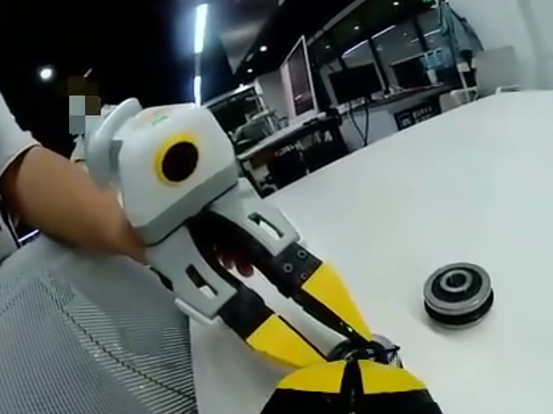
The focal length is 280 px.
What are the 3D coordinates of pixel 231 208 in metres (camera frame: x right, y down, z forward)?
(-0.029, 0.001, 0.179)

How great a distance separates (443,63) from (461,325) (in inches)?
107.69

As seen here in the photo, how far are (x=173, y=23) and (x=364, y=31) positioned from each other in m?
2.809

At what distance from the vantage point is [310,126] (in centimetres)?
77.6

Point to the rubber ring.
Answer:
[372,350]

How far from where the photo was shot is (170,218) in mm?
159

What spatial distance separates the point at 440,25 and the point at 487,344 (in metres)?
2.755

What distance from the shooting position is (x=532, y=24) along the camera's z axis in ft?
3.964

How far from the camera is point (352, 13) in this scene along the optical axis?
3.615 m

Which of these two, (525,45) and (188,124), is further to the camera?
(525,45)

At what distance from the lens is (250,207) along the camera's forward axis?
181 millimetres

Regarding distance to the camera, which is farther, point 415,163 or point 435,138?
point 435,138

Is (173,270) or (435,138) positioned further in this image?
(435,138)

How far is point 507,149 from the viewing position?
30.9cm

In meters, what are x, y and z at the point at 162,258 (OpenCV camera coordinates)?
(-0.070, 0.029, 0.159)

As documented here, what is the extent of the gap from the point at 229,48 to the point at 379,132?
59.36 inches

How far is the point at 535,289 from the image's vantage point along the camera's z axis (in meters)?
0.110

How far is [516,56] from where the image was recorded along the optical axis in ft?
4.825
